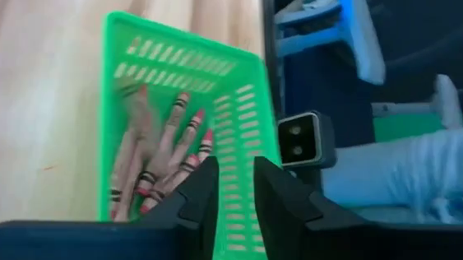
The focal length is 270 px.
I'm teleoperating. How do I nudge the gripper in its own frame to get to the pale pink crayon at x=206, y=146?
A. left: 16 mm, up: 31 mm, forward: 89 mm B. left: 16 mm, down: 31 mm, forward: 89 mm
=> B. left: 16 mm, down: 31 mm, forward: 89 mm
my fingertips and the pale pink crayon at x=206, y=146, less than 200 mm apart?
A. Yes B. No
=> A. Yes
